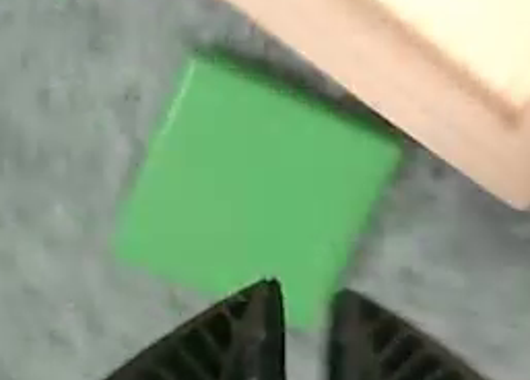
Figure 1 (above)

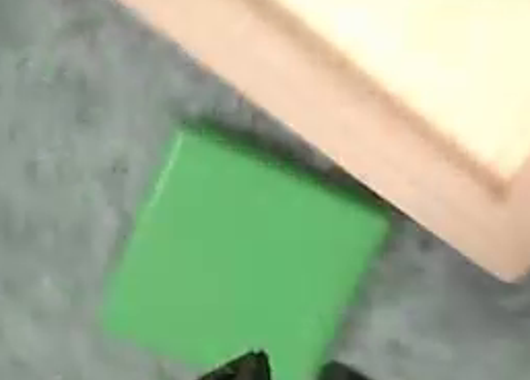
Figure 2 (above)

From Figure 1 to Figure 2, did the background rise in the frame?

No

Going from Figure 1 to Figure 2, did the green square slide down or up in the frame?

Down

